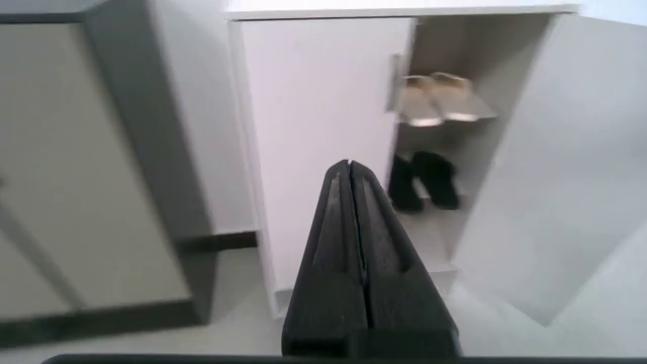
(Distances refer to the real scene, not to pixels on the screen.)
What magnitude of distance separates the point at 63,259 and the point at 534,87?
0.925 metres

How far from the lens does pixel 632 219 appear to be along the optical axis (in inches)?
19.99

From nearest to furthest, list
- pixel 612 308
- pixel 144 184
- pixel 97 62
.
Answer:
pixel 97 62 → pixel 144 184 → pixel 612 308

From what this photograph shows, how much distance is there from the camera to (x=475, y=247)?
74.2cm

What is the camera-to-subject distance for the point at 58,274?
663 millimetres

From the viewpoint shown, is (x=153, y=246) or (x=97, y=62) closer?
(x=97, y=62)

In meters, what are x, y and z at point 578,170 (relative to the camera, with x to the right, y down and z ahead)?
(0.422, -0.027, 0.532)

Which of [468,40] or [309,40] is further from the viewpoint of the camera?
[468,40]

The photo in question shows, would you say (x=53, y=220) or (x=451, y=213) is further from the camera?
(x=451, y=213)

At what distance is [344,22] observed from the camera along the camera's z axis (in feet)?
1.466

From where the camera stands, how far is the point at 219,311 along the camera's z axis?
0.886 meters

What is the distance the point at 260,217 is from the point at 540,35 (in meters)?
0.572

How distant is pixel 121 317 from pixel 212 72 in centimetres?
67.1

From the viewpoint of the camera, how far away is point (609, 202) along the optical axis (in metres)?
0.522

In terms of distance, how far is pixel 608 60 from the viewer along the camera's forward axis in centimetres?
45.4

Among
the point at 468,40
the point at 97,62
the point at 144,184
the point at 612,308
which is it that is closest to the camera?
the point at 97,62

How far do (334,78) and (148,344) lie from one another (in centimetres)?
78.9

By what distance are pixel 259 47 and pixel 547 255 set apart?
2.071 feet

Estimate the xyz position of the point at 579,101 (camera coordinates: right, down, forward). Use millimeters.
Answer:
(397, -132, 498)

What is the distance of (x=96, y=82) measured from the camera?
453 mm

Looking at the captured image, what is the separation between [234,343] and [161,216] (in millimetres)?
409

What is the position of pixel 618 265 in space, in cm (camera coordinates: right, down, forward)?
(89.8, 23.8, 98.0)

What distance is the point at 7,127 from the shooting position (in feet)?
1.553
